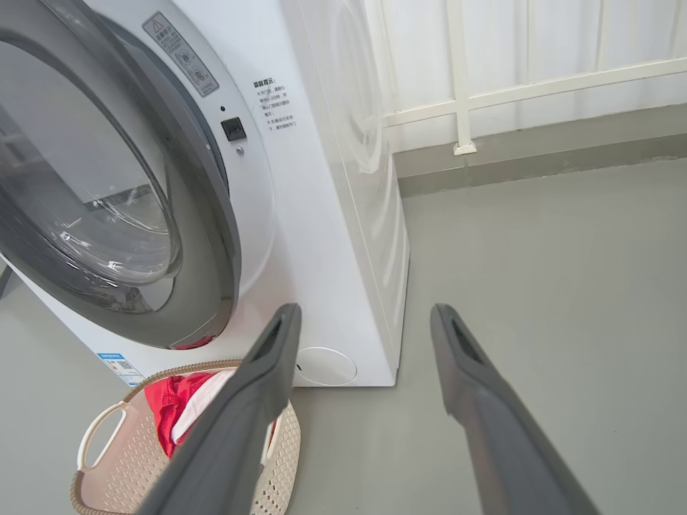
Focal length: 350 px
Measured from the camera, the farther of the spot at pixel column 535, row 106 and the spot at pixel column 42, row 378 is the spot at pixel column 535, row 106.
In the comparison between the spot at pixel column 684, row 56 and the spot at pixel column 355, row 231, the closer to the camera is the spot at pixel column 355, row 231.
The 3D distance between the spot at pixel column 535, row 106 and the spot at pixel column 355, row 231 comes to 101.0 cm.
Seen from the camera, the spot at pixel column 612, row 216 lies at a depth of 79.0 cm.
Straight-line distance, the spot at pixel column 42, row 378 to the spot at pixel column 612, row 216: 149.9 cm.
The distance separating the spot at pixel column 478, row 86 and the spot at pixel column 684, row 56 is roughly 56.7 cm.
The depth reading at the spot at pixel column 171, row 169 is 36.5 cm.
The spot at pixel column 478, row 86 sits 106.8 cm from the camera.
